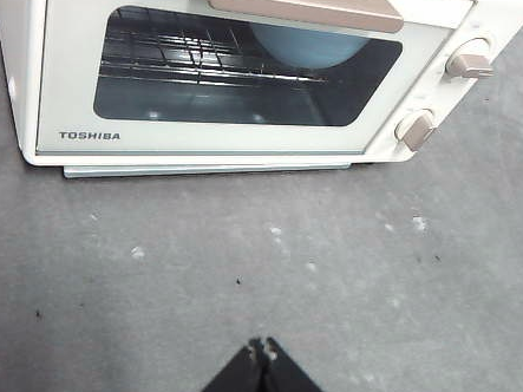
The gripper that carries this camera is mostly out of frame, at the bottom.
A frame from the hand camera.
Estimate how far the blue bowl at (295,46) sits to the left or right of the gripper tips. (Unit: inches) 0.9 inches right.
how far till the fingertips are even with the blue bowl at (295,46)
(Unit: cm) 30.1 centimetres in the pointing direction.
